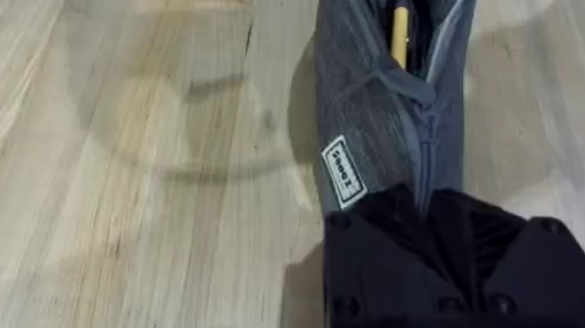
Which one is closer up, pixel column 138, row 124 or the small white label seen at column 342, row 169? The small white label seen at column 342, row 169
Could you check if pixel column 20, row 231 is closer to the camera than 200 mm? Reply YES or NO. NO
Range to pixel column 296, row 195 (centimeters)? 26.8 cm
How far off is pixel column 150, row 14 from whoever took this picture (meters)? 0.324 m
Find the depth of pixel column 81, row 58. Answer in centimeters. 30.1 cm
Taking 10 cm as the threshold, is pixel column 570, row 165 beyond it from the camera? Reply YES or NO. YES
